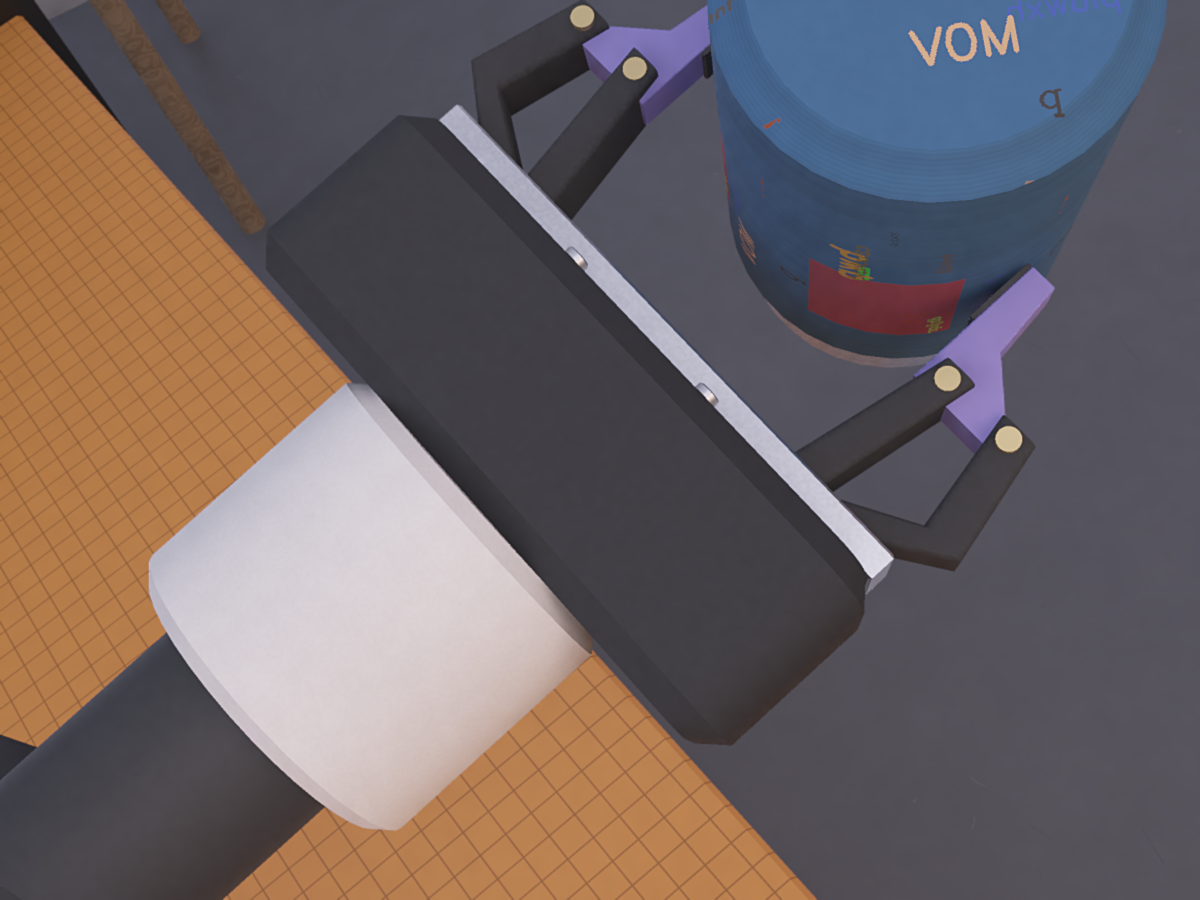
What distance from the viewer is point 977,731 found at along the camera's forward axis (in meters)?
1.179

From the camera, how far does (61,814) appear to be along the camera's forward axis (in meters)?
0.270

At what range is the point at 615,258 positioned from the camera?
5.101ft

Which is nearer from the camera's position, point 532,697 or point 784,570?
point 784,570

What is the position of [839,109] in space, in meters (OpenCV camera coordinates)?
(0.036, -0.051, 0.240)

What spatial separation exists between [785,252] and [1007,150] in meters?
0.062

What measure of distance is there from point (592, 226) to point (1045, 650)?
0.640 metres

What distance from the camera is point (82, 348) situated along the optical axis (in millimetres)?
664

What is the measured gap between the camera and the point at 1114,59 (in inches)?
9.35

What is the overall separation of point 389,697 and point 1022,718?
989mm

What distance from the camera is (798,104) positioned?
0.242 metres

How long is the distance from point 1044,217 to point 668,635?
9.3 cm

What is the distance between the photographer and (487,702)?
0.272 m

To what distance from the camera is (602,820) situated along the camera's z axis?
0.479 m

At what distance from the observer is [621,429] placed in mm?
267

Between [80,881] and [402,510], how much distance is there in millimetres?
84

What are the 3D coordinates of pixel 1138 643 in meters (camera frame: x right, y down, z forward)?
(0.401, 0.144, 1.183)

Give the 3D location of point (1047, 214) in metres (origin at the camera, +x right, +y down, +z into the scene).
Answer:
(0.074, -0.039, 0.263)

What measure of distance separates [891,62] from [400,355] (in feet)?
0.313
